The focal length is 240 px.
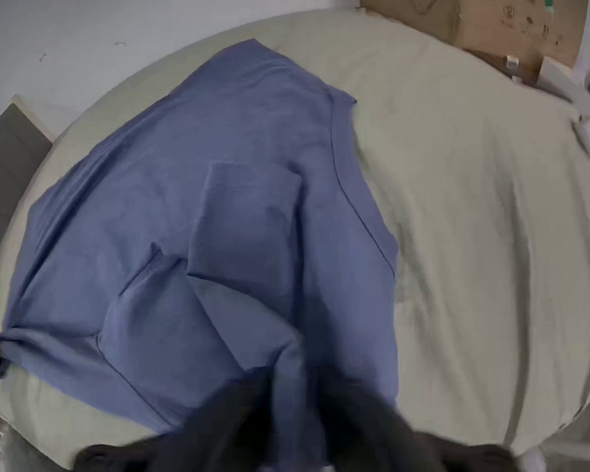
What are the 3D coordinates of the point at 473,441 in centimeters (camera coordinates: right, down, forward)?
(10.6, 11.3, 7.6)

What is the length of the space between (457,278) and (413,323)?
42 mm

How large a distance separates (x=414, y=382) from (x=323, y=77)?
0.337 meters

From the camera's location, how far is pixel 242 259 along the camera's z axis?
16.0 centimetres

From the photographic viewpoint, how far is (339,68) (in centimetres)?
28.8

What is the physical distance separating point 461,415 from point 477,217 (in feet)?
0.435

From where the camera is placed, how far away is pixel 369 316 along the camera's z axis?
5.00 inches

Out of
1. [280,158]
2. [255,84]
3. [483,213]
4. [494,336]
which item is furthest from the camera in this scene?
[255,84]

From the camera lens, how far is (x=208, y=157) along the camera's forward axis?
9.12 inches

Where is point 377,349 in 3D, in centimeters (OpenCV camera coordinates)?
(4.6, 6.2, 11.8)

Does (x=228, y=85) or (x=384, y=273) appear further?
(x=228, y=85)

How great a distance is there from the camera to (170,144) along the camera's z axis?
265 mm

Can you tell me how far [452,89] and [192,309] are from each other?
0.382 meters

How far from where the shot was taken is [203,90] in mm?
317

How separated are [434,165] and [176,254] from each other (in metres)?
0.224

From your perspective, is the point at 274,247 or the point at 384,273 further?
the point at 274,247

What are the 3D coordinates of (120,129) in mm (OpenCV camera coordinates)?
(-286, -190, 313)

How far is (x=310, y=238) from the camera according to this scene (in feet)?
0.530

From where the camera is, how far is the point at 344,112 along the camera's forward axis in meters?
0.220

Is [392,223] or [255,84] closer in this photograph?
[392,223]

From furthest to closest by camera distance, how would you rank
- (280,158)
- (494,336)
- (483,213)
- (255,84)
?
(255,84) > (280,158) > (483,213) > (494,336)

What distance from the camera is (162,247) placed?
0.628 ft

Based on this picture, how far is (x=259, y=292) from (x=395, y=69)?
342 mm
